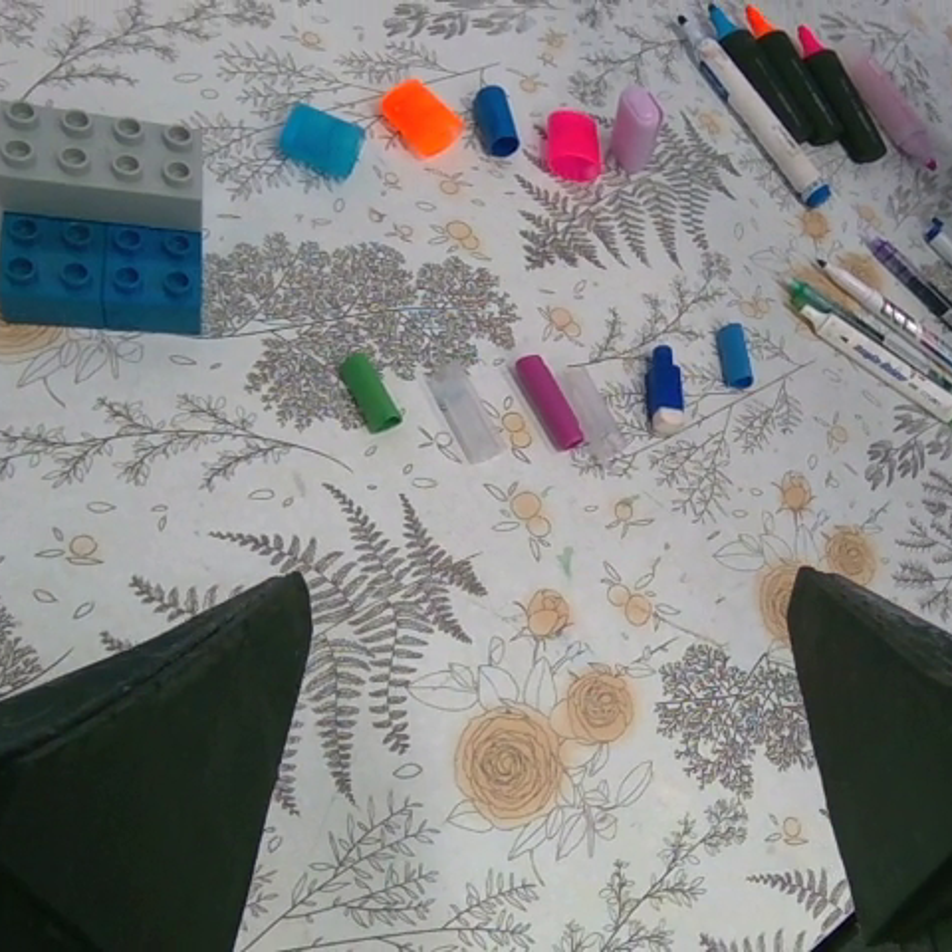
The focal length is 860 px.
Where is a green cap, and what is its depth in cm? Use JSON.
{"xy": [361, 377], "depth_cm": 32.8}
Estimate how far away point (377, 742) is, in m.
0.29
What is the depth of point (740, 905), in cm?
30.9
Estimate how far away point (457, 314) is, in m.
0.36
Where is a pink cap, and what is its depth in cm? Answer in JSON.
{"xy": [572, 127], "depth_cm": 41.4}
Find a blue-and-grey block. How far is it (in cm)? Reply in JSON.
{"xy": [86, 167], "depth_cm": 28.1}
